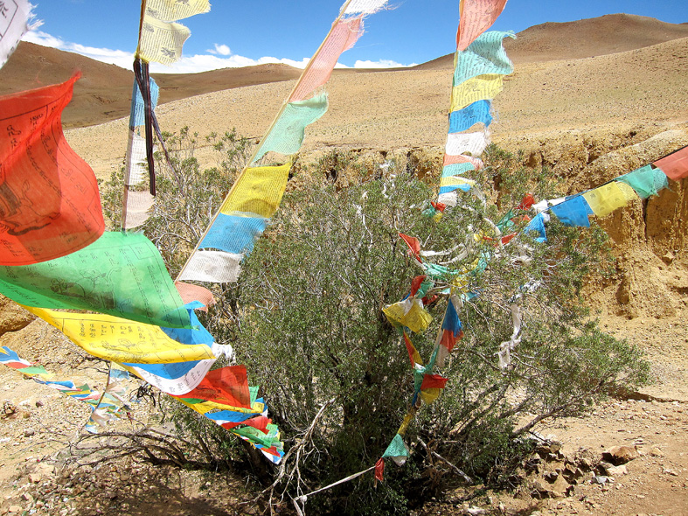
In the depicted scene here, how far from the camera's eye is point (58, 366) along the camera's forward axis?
10328mm

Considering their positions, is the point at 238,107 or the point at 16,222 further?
the point at 238,107

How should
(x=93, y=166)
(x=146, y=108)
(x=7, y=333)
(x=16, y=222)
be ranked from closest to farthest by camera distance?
(x=16, y=222)
(x=146, y=108)
(x=7, y=333)
(x=93, y=166)

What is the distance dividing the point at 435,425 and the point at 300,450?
236 cm

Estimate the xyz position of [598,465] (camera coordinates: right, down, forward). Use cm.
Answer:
(366, 299, 647)

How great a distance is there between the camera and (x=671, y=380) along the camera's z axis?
923 centimetres

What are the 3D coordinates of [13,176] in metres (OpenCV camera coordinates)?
(-1.35, -0.33, 1.84)

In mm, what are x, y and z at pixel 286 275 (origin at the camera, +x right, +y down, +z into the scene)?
(-775, 241, 6035)

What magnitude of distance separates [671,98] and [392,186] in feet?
52.5

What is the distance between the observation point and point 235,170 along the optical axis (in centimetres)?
799

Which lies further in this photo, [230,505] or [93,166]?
[93,166]

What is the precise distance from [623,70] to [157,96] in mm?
29179

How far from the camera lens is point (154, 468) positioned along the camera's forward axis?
732 cm

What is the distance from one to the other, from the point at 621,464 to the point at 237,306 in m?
5.71

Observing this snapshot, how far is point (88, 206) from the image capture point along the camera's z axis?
6.83 ft

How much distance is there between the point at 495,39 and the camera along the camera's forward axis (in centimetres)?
476

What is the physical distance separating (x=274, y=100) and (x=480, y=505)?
110 ft

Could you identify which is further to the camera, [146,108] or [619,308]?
[619,308]

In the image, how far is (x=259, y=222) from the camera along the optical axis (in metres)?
3.63

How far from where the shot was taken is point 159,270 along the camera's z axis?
7.80 ft

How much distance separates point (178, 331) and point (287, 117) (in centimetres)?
178

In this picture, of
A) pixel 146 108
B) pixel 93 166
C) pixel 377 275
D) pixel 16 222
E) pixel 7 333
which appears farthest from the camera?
pixel 93 166

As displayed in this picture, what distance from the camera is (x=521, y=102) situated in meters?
23.2
